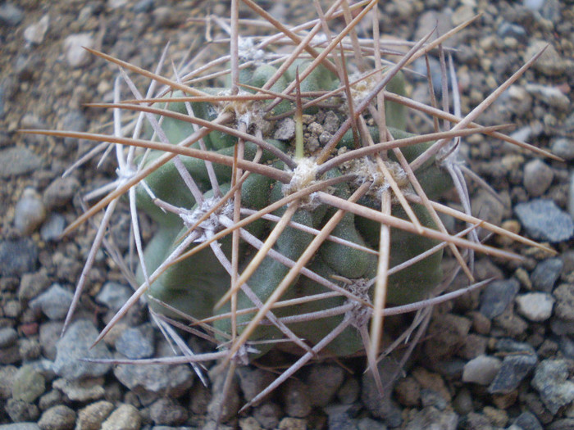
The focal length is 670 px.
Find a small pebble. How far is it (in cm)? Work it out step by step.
Position in the image: (80, 350)
Edge pixels: (79, 378), (83, 319)
Size in the image = √((83 − 79)² + (378 − 319)²) = 59 px
Real size ≈ 1.2 cm
Distance from the camera = focal length × real size ÷ size in the image = 670 × 1.2 ÷ 59 = 13.6 cm
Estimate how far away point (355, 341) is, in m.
0.12
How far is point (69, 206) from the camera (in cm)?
15.3
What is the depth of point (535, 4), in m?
0.17
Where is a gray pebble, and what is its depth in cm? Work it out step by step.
Position in the image: (156, 377)
Edge pixels: (114, 373), (193, 380)
Size in the image = √((193 − 114)² + (380 − 373)²) = 79 px
Real size ≈ 1.6 cm
Distance from the camera = focal length × real size ÷ size in the image = 670 × 1.6 ÷ 79 = 13.6 cm
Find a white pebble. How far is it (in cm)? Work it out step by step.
Position in the image: (29, 212)
Edge pixels: (25, 235), (33, 189)
Size in the image = √((33 − 25)² + (235 − 189)²) = 47 px
Real size ≈ 1.0 cm
Distance from the camera = focal length × real size ÷ size in the image = 670 × 1.0 ÷ 47 = 14.3 cm
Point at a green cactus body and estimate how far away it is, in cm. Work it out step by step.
Position in the image: (260, 193)
Edge pixels: (139, 205), (439, 252)
Size in the image = √((439 − 139)² + (252 − 205)²) = 304 px
Real size ≈ 5.3 cm
Distance from the camera = focal length × real size ÷ size in the image = 670 × 5.3 ÷ 304 = 11.7 cm
